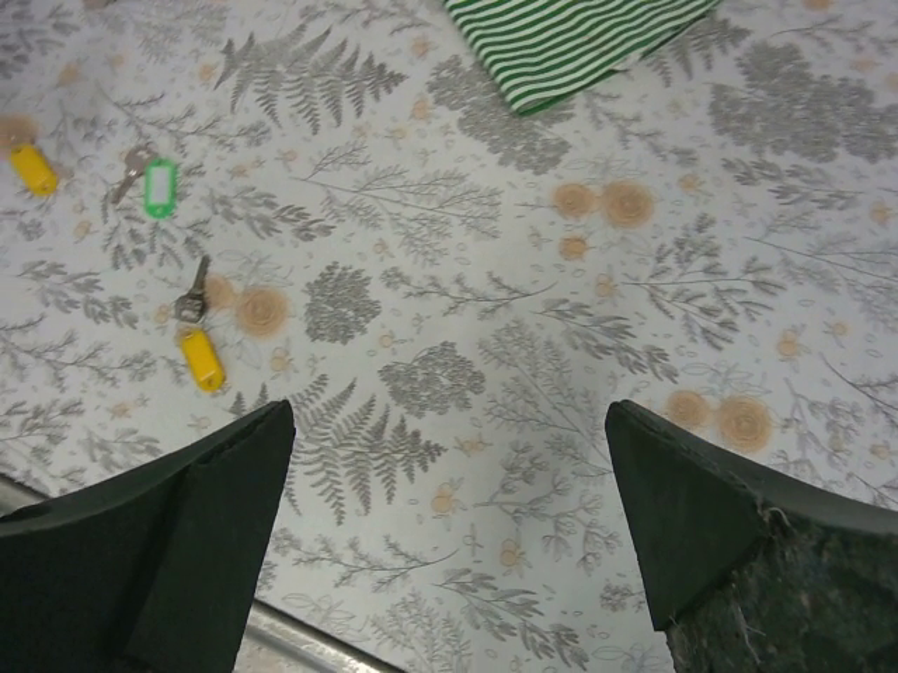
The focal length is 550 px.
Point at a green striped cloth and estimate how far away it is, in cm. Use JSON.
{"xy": [543, 49], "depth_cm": 44.0}
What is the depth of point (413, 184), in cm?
42.9
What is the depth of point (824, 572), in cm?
6.4
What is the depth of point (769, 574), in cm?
7.5
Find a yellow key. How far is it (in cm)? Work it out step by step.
Position in the image: (198, 349)
Endpoints: (188, 328), (215, 389)
Apparent size = √((215 − 188)² + (389 − 328)²) = 67 px
Actual size ≈ 5.1 cm
Distance = focal length × actual size ÷ apparent size = 550 × 5.1 ÷ 67 = 41.9 cm
